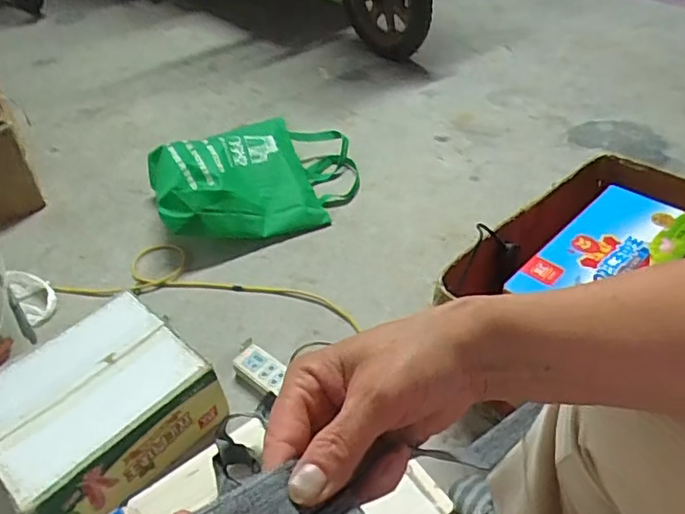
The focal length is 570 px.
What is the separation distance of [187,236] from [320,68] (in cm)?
89.7

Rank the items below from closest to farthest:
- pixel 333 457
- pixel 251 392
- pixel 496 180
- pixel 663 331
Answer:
pixel 333 457, pixel 663 331, pixel 251 392, pixel 496 180

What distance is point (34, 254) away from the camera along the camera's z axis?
4.055ft

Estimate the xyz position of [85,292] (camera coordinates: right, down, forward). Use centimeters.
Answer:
(-51.3, 7.1, 114.1)

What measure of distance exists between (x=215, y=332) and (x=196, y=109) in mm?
927

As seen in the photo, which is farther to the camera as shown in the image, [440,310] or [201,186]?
[201,186]

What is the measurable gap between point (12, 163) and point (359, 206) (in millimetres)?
810

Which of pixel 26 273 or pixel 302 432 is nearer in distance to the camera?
pixel 302 432

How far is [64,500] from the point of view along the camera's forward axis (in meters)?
0.740

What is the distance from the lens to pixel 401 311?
1.045 meters

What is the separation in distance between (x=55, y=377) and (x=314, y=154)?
789mm

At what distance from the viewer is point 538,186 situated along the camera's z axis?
4.065 ft

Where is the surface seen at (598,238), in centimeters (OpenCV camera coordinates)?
(35.9, -2.6, 80.1)

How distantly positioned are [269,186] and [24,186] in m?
0.600

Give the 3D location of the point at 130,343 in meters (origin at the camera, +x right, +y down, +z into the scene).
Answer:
(-0.335, 0.136, 0.905)

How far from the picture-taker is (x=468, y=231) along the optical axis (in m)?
1.174

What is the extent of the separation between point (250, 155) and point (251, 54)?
833mm

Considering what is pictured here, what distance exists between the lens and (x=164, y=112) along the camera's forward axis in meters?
1.774

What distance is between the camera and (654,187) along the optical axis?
897 millimetres

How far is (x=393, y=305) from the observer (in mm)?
1051

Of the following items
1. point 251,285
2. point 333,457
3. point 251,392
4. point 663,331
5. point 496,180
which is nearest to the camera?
point 333,457

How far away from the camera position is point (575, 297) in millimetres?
319

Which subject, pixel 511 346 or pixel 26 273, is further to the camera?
pixel 26 273
